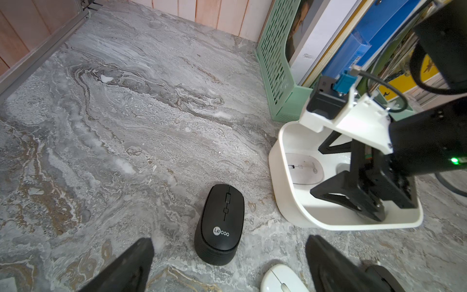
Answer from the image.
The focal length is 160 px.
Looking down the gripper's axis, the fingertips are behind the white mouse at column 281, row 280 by 5 centimetres.
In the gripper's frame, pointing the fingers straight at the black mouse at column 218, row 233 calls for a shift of 1 centimetre to the left and 9 centimetres down.
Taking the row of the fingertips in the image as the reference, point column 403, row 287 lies below it.
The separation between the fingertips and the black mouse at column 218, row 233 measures 11 centimetres.
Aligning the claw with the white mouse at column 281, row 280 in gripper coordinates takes 6 centimetres to the right and 14 centimetres down.
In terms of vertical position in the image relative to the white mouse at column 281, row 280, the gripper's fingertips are further up.
